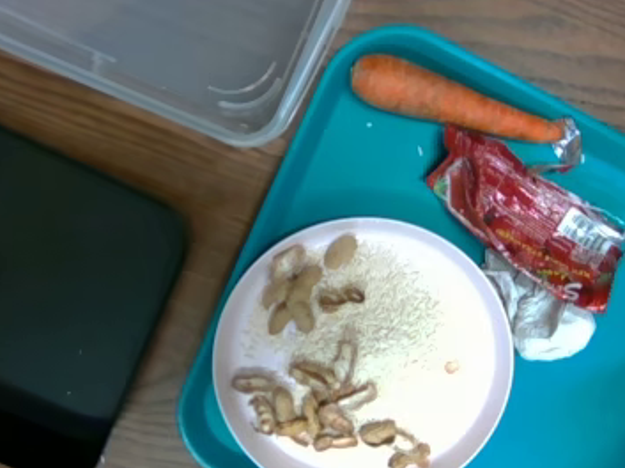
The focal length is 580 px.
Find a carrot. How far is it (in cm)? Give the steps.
Location: (397, 85)
Edge pixels: (352, 68), (534, 141)
Size in pixels = sqrt((534 - 352)^2 + (141 - 68)^2) = 196 px
Physical size: about 11.4 cm
Distance from the camera = focal length * physical size / size in pixels = 580 * 11.4 / 196 = 33.7 cm
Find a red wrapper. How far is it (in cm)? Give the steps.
Location: (532, 218)
Edge pixels: (444, 160), (612, 278)
Size in pixels = sqrt((612 - 444)^2 + (278 - 160)^2) = 205 px
Physical size: about 12.3 cm
Distance from the camera = focal length * physical size / size in pixels = 580 * 12.3 / 205 = 34.8 cm
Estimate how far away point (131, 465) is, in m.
0.388
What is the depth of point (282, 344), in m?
0.364
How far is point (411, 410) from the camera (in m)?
0.377
